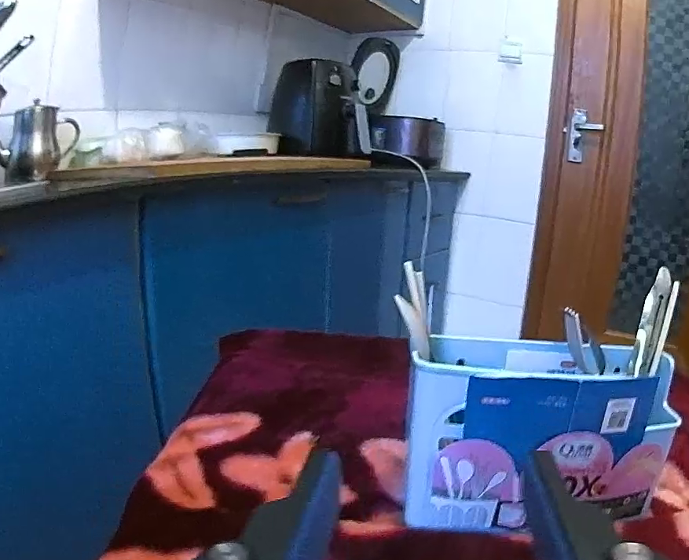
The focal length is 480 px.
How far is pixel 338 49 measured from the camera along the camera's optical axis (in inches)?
66.70

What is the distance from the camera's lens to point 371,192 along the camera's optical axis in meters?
1.149

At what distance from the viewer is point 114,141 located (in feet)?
2.958

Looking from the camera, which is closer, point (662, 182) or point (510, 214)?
point (662, 182)

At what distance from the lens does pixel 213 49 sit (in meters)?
1.242

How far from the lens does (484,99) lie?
5.067ft

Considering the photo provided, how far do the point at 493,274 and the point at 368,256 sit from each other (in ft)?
2.117

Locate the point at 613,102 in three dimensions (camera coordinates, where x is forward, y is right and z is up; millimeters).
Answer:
(1293, 816, 591)

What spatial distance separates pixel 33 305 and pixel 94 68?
2.374 feet

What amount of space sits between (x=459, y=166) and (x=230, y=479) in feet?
4.889

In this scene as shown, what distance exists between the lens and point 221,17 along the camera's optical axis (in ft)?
4.038

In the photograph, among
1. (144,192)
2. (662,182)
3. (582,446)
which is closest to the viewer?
(582,446)

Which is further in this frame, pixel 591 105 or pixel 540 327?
pixel 540 327

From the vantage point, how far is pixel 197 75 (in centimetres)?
122.1

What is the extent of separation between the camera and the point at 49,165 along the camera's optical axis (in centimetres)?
83.2

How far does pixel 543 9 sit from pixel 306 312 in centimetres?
127.5

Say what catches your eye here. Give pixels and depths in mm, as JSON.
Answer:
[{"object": "utensil caddy", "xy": [446, 426], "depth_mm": 268}, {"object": "blanket-covered worktop", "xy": [289, 395], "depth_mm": 452}]

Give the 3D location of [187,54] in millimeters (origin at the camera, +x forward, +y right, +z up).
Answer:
(1172, -445, 610)
